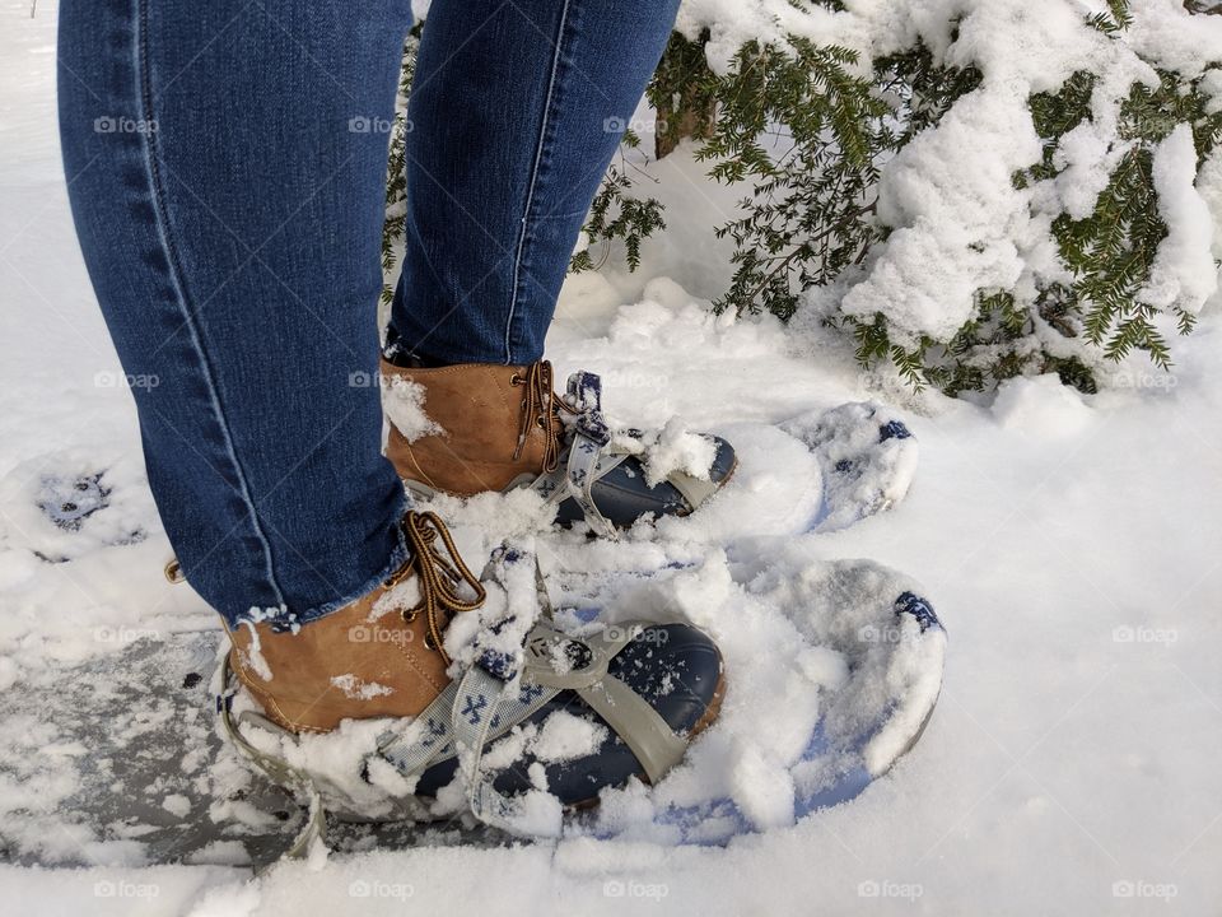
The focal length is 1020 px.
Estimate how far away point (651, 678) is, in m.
0.613
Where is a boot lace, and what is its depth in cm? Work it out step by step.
Location: (437, 577)
Edges: (424, 512), (452, 660)
Span in the image = sqrt((452 - 424)**2 + (660 - 512)**2) = 151 px
Actual span ~ 8.5 cm
Depth = focal length * actual span / span in the image = 1020 * 8.5 / 151 = 57.4 cm
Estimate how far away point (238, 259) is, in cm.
45.0
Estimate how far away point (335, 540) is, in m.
0.527
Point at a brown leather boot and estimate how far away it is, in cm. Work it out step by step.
Location: (537, 442)
Edges: (387, 396), (716, 490)
Span in the image = sqrt((716 - 387)**2 + (490 - 396)**2) = 342 px
Actual span ~ 25.7 cm
Depth = focal length * actual span / span in the image = 1020 * 25.7 / 342 = 76.6 cm
